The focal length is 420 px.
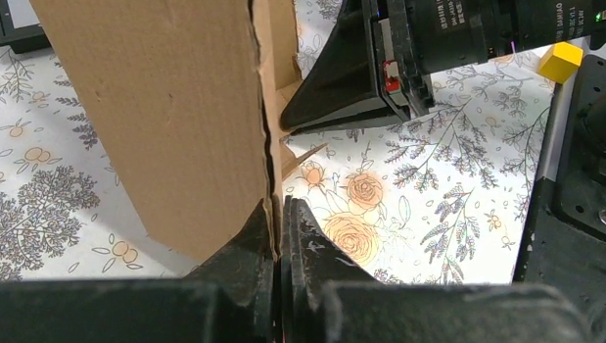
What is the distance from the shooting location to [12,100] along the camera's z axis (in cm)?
30.0

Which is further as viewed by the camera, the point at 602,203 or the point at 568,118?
the point at 568,118

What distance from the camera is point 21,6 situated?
1.054ft

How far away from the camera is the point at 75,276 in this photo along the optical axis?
0.807 ft

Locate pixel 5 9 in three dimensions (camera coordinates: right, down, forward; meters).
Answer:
(-0.235, -0.128, 0.317)

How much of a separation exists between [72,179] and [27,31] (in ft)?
0.423

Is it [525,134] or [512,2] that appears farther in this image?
[525,134]

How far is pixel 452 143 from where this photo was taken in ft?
1.118

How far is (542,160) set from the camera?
1.140 ft

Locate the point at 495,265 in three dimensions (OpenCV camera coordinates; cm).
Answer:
(13.1, 6.3, 29.1)

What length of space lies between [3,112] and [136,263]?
6.13 inches

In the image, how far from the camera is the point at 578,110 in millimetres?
367

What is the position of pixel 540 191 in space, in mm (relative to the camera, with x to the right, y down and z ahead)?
(183, 15, 327)

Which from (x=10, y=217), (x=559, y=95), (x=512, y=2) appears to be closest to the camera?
(x=512, y=2)

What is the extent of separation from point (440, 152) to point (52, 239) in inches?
11.01

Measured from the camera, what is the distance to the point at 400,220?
0.299 metres

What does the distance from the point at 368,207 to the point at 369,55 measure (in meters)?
0.105

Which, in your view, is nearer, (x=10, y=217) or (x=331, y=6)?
(x=10, y=217)

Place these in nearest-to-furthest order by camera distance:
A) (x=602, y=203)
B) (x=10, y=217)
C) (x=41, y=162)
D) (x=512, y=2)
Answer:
(x=512, y=2), (x=10, y=217), (x=41, y=162), (x=602, y=203)

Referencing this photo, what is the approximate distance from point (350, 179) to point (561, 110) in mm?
215

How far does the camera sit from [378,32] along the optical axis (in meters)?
0.257

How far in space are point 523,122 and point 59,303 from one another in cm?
39.7

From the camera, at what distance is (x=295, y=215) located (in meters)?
0.119
